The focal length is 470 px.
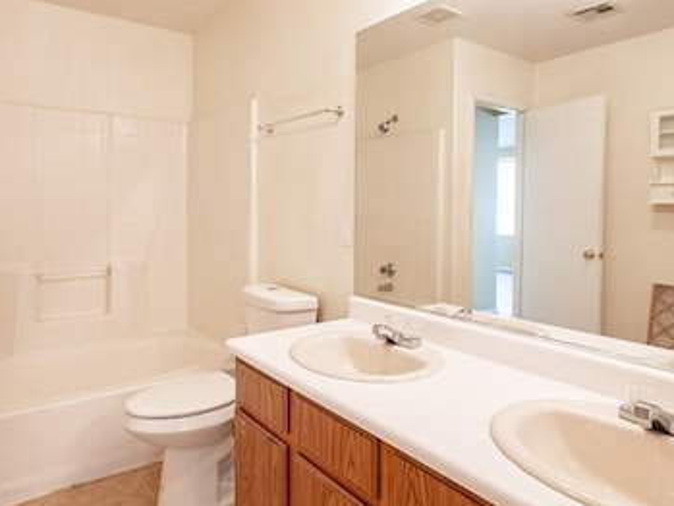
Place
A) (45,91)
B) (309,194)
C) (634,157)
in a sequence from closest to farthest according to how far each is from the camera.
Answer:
(634,157), (309,194), (45,91)

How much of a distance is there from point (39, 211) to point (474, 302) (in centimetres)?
264

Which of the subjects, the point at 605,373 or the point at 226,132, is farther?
the point at 226,132

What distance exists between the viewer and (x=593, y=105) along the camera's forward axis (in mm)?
1196

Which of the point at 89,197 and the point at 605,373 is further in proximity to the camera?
the point at 89,197

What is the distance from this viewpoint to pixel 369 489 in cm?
110

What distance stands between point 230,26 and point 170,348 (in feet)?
6.84

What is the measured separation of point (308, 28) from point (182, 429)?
5.90ft

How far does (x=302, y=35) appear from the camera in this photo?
2139mm

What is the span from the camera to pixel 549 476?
797 millimetres

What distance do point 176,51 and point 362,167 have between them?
2077 mm

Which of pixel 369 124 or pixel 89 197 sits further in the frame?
pixel 89 197

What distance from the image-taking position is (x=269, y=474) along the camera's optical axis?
146 cm

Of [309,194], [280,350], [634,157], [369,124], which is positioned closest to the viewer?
[634,157]

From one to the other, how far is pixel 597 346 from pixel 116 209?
289 cm

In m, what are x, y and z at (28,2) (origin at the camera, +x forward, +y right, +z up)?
(2.65, -1.81, 1.48)

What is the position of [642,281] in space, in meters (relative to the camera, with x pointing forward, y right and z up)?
(1.15, 0.74, -0.06)

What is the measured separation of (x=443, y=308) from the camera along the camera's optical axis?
160cm

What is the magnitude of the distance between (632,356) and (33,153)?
3.14 meters

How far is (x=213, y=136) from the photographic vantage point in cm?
298

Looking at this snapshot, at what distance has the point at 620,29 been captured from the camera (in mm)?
1129

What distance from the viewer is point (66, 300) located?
2.99 m

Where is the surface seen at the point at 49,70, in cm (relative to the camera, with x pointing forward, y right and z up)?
(277, -175, 112)
